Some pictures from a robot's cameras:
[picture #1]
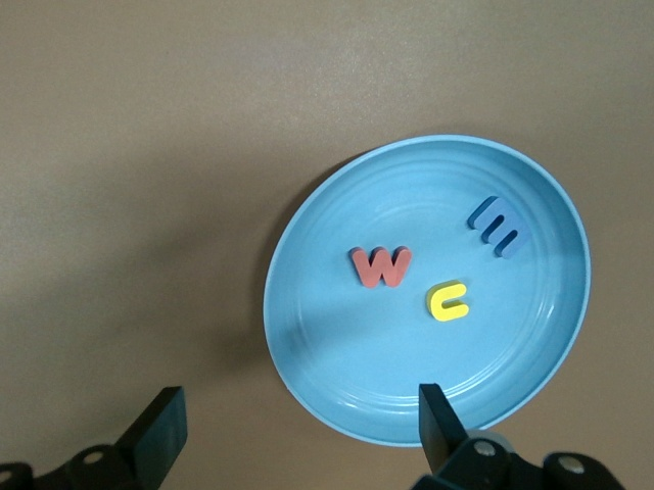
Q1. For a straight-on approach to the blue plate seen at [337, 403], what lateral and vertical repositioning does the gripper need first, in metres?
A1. right by 0.017 / down by 0.051

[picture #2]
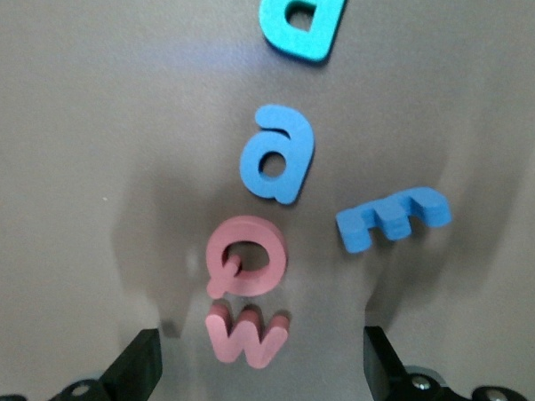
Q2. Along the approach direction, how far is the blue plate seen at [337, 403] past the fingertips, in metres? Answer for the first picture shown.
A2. 0.083

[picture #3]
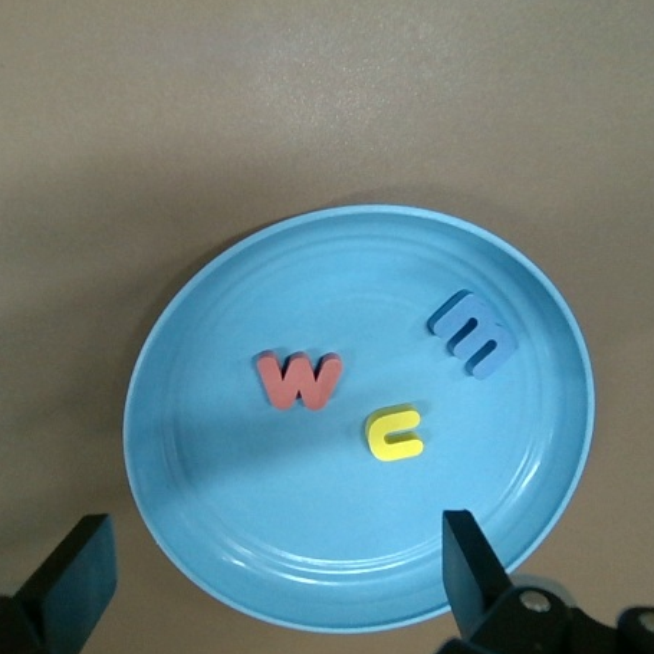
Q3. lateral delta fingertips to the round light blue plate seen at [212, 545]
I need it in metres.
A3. left by 0.035

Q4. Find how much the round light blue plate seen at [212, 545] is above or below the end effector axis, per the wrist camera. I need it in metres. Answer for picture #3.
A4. down by 0.052

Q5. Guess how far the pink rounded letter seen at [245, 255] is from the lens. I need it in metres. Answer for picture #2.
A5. 0.141

